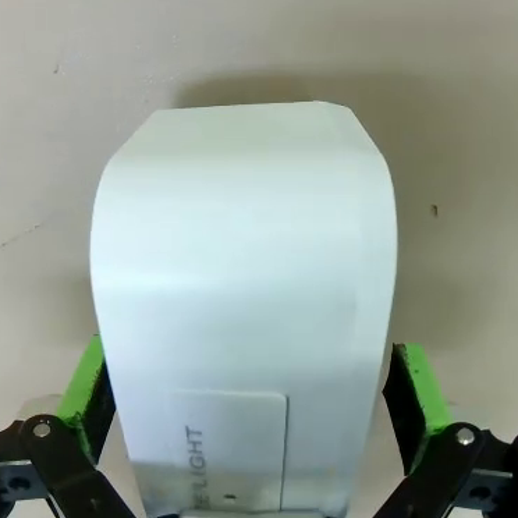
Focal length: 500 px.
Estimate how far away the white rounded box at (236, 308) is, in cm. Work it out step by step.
True size ~ 4.8 cm
Endpoints: (94, 308), (389, 310)
Apparent size = sqrt((389 - 94)**2 + (310 - 308)**2) = 295 px
Distance from the camera = focal length * true size / apparent size = 500 * 4.8 / 295 = 8.1 cm
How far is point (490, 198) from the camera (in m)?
0.137
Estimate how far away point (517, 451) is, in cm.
8.1
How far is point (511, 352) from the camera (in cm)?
16.0
